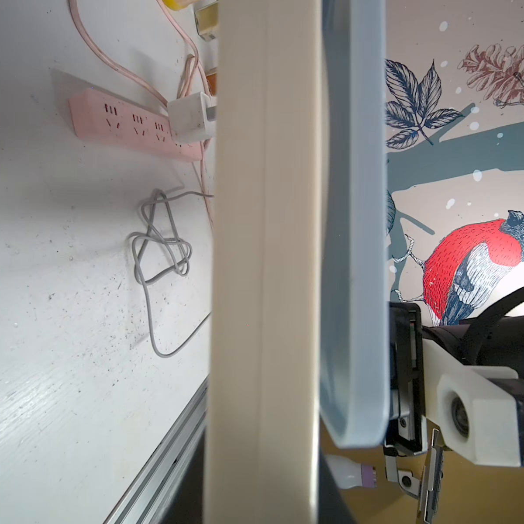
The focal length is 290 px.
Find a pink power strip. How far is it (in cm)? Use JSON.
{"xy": [108, 121], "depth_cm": 31.7}
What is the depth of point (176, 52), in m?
0.510
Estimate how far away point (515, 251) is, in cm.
69.4
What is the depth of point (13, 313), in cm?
24.0
